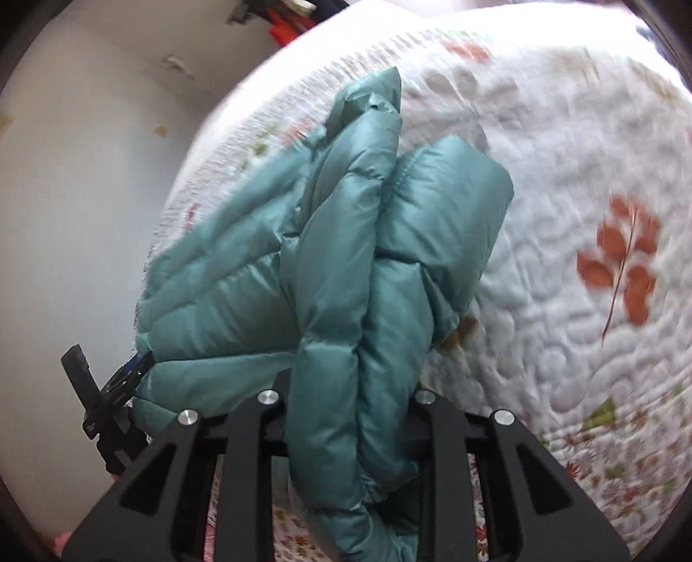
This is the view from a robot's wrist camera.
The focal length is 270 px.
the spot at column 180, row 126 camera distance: 135.7 cm
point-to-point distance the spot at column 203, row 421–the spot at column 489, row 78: 36.3 cm
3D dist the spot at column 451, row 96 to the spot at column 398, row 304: 26.3 cm
